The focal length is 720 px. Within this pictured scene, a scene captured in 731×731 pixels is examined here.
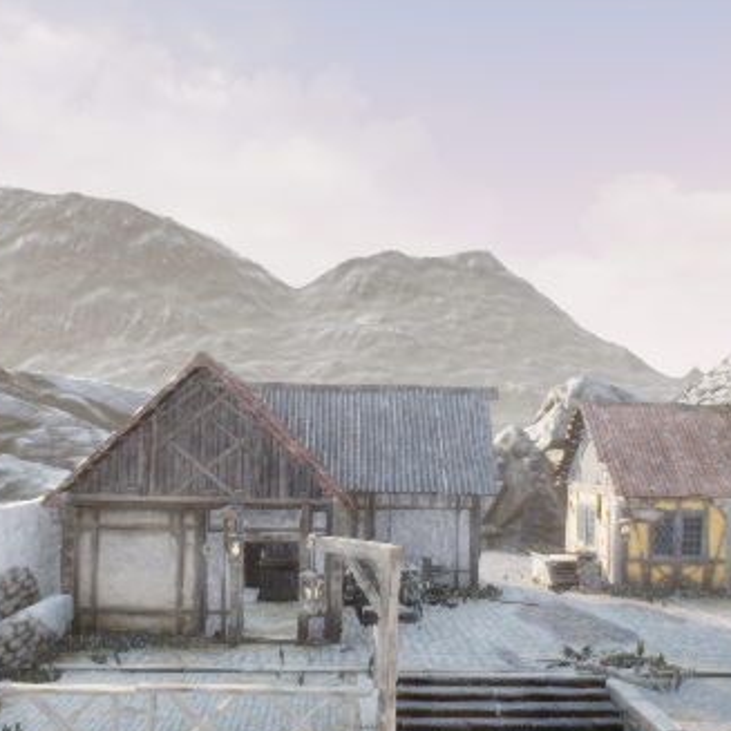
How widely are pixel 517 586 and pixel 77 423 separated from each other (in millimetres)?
20933

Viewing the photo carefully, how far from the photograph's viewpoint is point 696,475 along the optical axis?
2133cm

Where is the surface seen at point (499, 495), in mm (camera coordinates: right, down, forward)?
(5661, 5695, 29805)

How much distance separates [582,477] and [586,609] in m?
6.06

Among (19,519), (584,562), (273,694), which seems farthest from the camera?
(584,562)

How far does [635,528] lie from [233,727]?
14737 millimetres

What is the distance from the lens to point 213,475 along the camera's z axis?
578 inches

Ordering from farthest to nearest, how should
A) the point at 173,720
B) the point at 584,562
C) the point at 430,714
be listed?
the point at 584,562 > the point at 430,714 > the point at 173,720

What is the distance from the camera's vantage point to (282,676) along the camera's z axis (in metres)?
12.6

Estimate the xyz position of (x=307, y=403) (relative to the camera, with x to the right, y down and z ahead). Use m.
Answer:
(-1.77, 1.33, 21.72)

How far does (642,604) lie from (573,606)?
2128 millimetres

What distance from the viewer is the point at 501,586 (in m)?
21.3

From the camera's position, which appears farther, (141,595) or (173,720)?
(141,595)

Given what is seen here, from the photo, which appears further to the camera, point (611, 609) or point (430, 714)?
point (611, 609)

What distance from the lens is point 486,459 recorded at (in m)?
20.5

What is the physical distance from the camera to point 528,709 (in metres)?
12.3

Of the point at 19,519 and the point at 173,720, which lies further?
the point at 19,519

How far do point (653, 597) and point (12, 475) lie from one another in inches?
846

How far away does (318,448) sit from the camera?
20.5 metres

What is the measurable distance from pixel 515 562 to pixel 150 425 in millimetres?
16209

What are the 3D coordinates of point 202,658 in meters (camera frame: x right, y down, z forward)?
(-3.22, 5.86, 13.53)

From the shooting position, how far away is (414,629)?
1611cm

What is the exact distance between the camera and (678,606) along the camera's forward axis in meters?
19.2
